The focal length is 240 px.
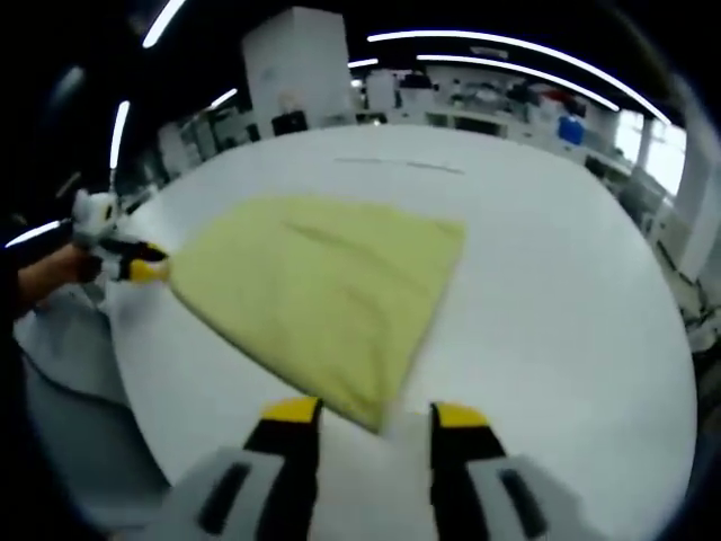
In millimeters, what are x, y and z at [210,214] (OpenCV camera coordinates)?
(-324, -155, 382)

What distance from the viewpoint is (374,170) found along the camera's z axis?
408 millimetres

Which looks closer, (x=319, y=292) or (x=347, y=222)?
(x=319, y=292)

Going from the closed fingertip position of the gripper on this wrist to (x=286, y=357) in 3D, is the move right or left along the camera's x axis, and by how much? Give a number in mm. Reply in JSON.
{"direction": "left", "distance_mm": 71}

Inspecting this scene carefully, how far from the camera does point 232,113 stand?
10.500 ft

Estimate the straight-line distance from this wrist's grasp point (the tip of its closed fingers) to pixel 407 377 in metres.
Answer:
0.018

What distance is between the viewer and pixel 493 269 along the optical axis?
0.650 feet

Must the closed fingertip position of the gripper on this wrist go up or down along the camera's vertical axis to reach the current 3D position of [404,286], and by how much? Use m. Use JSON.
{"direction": "up", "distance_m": 0.059}

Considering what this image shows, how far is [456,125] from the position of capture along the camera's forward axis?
7.833 feet

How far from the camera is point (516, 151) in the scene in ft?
1.791

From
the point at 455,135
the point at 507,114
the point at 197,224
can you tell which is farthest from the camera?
the point at 507,114

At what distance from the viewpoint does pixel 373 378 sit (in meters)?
0.141

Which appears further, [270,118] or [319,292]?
[270,118]

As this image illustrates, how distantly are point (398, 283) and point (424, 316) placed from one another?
0.127ft

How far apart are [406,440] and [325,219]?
9.91 inches

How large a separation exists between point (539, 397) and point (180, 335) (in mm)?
308

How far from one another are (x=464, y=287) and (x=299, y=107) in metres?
2.914

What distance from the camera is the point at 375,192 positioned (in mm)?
333

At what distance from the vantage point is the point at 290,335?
0.560 feet

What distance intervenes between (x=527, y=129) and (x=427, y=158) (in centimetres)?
194.5

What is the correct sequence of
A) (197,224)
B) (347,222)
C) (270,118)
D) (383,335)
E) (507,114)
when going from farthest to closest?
(507,114)
(270,118)
(197,224)
(347,222)
(383,335)

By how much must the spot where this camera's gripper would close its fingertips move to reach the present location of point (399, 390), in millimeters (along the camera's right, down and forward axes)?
(7, 6, 8)

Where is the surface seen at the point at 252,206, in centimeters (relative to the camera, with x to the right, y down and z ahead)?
(-20.2, -14.5, 35.5)

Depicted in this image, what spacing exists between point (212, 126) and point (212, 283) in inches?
225.90

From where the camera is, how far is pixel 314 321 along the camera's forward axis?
178 millimetres

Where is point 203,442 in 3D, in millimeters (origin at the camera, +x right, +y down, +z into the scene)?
(-118, 107, 110)

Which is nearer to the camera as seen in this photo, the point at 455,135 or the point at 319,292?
the point at 319,292
